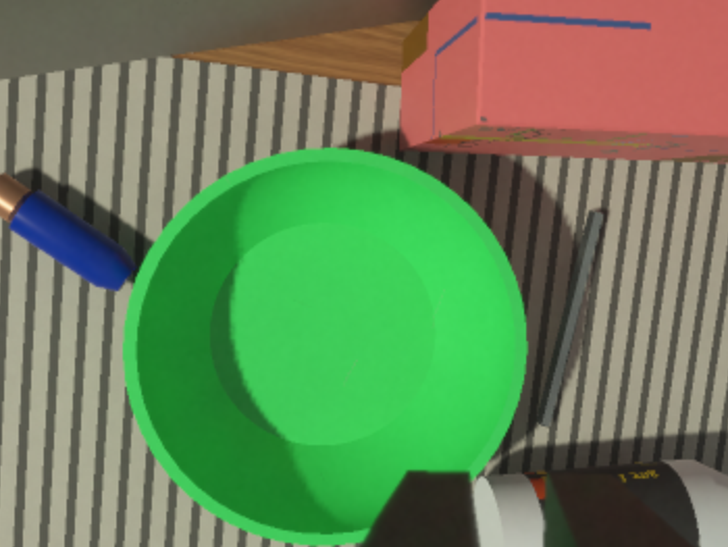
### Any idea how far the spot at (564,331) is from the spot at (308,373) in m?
0.099

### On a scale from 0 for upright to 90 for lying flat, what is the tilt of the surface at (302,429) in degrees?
90

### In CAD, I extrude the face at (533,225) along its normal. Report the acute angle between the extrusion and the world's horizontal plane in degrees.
90

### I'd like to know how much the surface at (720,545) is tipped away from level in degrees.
7

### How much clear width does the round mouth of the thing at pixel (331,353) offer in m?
0.124

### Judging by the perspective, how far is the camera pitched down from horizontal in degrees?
82

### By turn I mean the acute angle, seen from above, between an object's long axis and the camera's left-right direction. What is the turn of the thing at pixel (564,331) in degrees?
77

